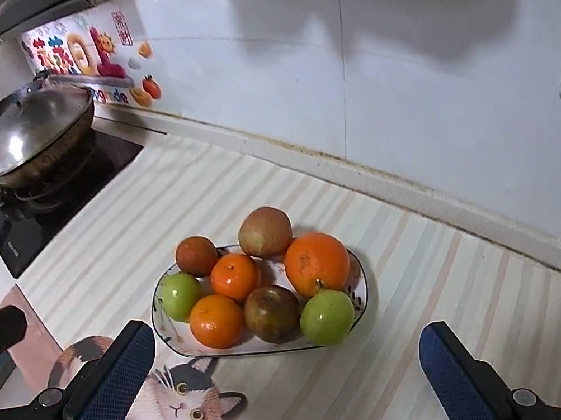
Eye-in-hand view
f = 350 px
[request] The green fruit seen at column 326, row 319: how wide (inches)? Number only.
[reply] 2.1
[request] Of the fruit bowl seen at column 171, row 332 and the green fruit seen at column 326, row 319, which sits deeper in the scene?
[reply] fruit bowl
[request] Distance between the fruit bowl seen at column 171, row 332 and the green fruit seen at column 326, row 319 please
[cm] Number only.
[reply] 20.2
